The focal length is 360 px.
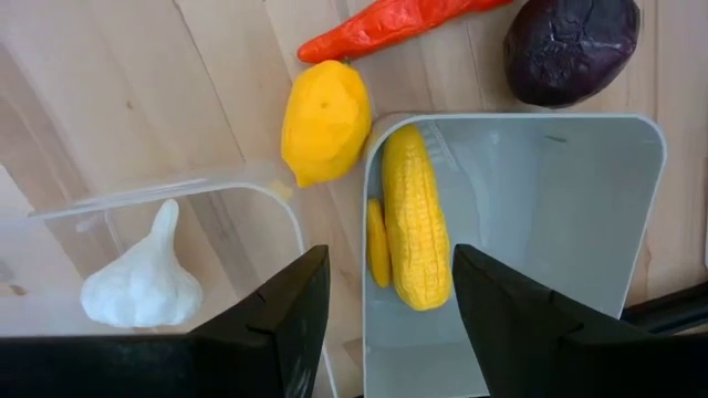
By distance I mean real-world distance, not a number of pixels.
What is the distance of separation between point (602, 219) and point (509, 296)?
15.4 centimetres

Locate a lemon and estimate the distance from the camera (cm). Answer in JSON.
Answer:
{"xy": [324, 122], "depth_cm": 17.8}

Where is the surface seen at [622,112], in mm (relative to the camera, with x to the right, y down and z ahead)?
(178, -60, 238)

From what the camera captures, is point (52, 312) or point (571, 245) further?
point (52, 312)

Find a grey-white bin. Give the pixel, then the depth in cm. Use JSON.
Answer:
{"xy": [575, 221], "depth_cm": 20.8}

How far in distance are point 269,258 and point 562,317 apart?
0.208 m

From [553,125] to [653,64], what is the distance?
0.093 metres

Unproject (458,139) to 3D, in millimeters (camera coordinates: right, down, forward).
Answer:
(65, -40, 229)

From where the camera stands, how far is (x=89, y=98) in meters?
0.202

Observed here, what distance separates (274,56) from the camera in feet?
0.671

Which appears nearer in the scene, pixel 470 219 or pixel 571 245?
pixel 571 245

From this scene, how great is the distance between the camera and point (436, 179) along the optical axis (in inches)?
9.34

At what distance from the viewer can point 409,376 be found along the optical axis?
0.848 feet

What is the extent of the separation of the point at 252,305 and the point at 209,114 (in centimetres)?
17.4

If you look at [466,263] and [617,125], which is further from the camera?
[617,125]

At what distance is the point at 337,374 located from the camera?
0.287 m

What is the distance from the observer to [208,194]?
0.227 meters

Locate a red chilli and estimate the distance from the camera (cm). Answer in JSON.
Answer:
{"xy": [399, 25], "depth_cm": 18.4}

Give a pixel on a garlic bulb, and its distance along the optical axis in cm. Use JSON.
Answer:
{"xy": [144, 281], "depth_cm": 18.9}

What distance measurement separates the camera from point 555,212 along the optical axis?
22.7 centimetres

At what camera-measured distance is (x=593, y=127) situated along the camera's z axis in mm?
176
